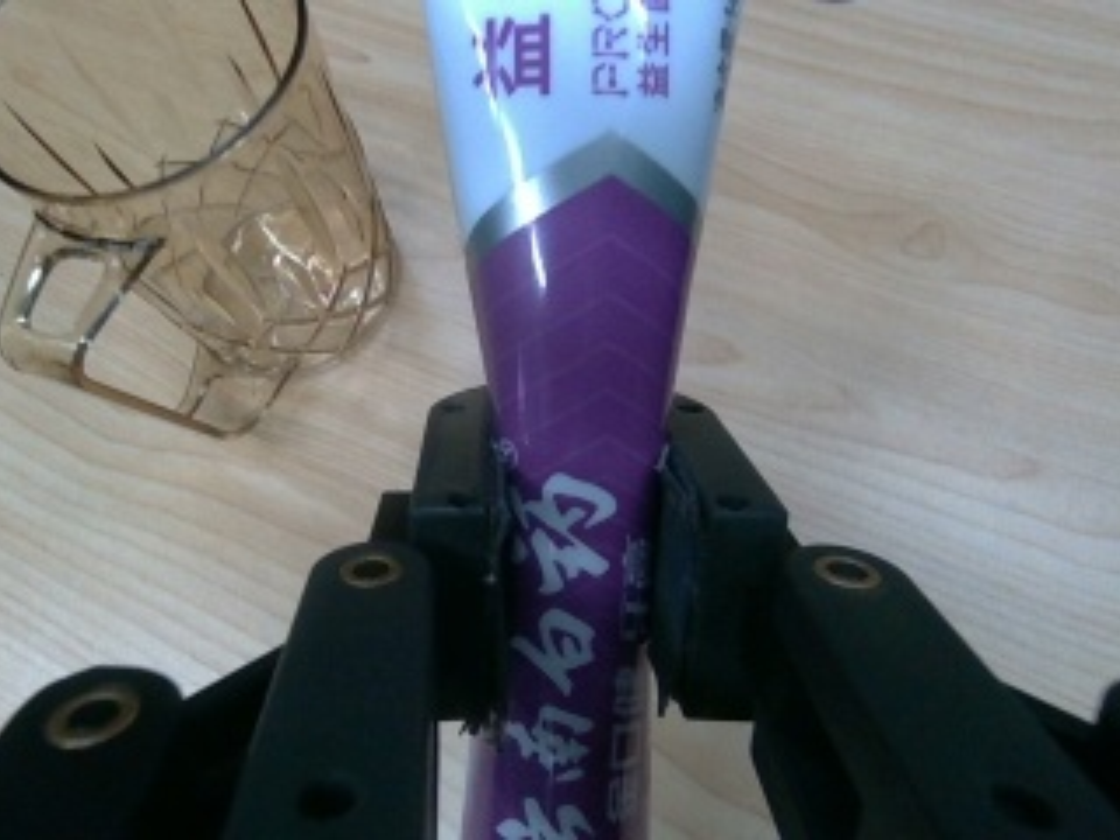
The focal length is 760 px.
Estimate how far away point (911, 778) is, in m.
0.048
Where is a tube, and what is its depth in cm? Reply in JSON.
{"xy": [579, 82], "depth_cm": 7.4}
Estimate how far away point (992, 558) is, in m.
0.198
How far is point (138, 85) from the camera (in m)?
0.206
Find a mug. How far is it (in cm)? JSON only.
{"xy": [152, 113], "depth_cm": 21.4}
